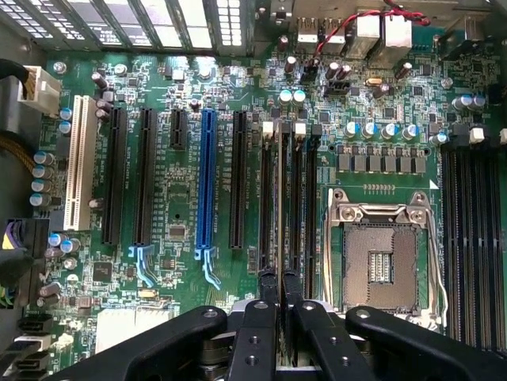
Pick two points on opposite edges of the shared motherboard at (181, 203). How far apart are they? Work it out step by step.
Actual size ≈ 27.6 cm
Edges: (35, 213), (446, 185)
Size in pixels = √((446 − 35)² + (213 − 185)²) = 412 px
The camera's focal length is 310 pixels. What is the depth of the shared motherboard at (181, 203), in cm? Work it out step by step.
Depth = focal length × actual size ÷ size in pixels = 310 × 27.6 ÷ 412 = 20.8 cm
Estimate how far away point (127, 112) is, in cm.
21.1
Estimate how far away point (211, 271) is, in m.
0.201
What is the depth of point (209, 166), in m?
0.201
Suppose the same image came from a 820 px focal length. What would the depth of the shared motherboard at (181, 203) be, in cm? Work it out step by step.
Depth = focal length × actual size ÷ size in pixels = 820 × 27.6 ÷ 412 = 54.9 cm
